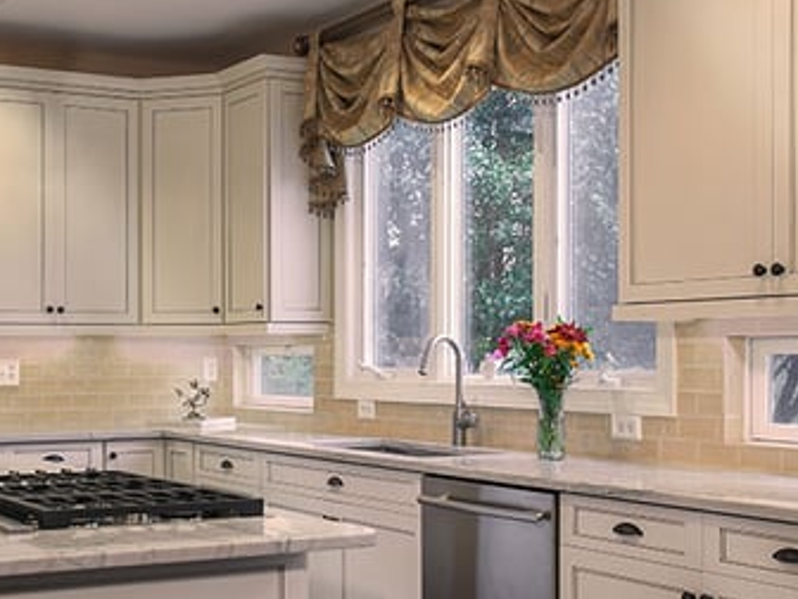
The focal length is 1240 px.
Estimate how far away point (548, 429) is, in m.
3.994
